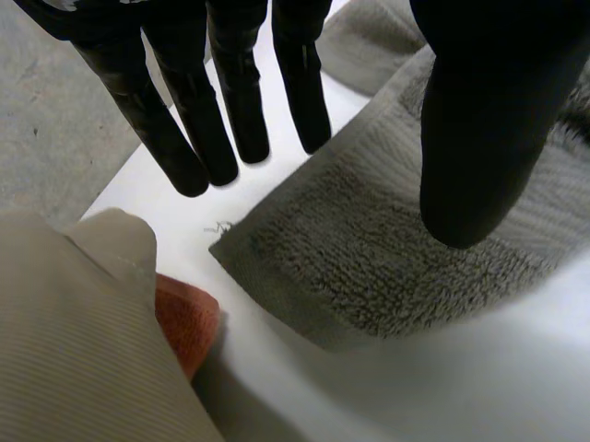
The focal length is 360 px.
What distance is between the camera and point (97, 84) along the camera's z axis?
45.7 cm

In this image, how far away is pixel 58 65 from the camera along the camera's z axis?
42.8cm

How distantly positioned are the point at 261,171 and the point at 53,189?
12.61 inches

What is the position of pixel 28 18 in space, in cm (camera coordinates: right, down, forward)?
(-29.9, -22.9, 40.1)

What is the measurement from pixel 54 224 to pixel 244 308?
1.276ft

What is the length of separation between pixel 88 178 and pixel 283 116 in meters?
0.30

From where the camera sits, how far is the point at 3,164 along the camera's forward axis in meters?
0.42

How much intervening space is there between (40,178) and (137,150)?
12.1 cm

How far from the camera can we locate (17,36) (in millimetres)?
399

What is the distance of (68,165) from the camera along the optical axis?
1.498ft

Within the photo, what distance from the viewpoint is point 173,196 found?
346mm

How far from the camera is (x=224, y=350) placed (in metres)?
0.19

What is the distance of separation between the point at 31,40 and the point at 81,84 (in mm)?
62

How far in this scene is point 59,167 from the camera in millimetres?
451

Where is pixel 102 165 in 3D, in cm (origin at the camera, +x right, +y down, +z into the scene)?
(-25.9, -7.9, 48.2)

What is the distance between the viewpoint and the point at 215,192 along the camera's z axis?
1.013 ft

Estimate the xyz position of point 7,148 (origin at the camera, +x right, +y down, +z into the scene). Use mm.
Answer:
(-334, -88, 415)
